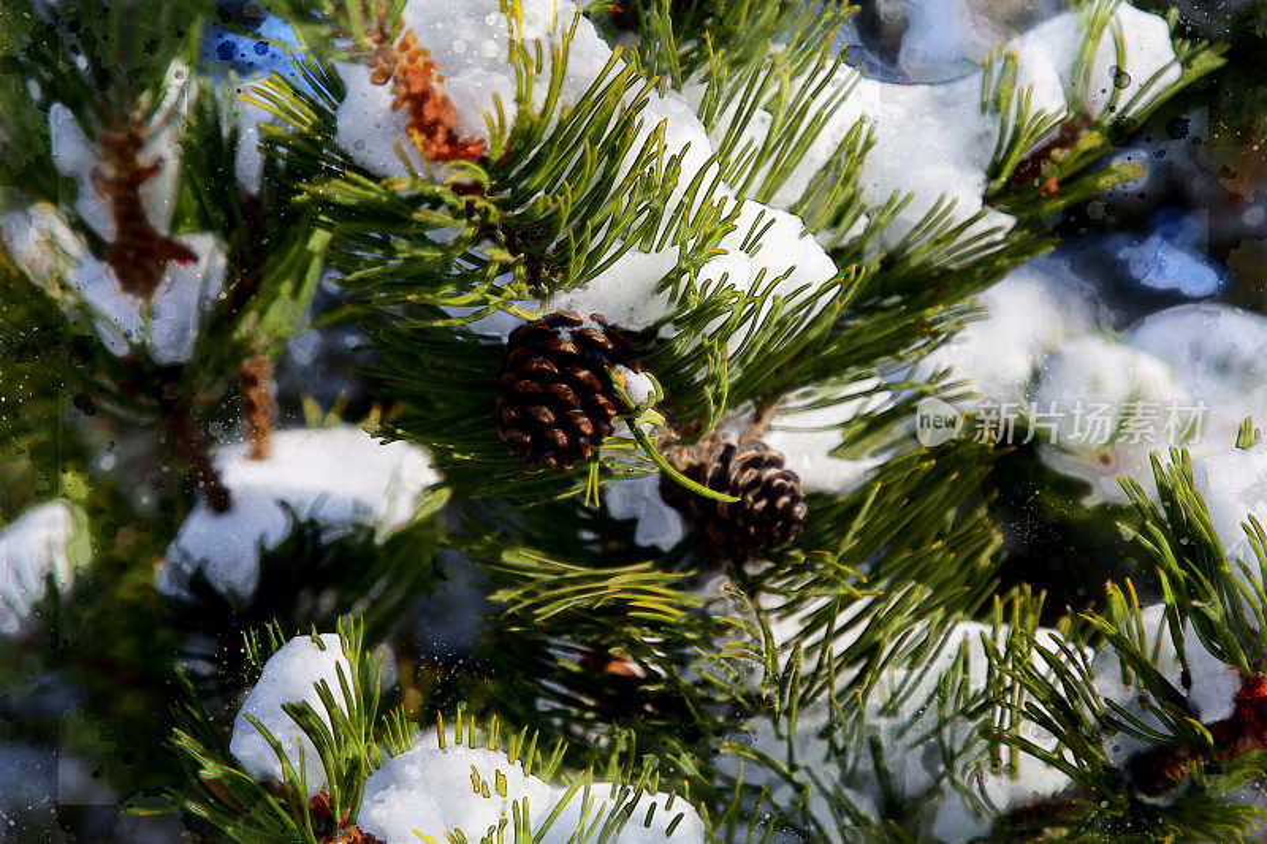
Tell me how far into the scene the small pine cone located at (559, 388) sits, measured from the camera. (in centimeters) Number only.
24.8
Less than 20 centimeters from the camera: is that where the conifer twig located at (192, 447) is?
no
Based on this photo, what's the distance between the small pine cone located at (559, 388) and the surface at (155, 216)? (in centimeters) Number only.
17.9
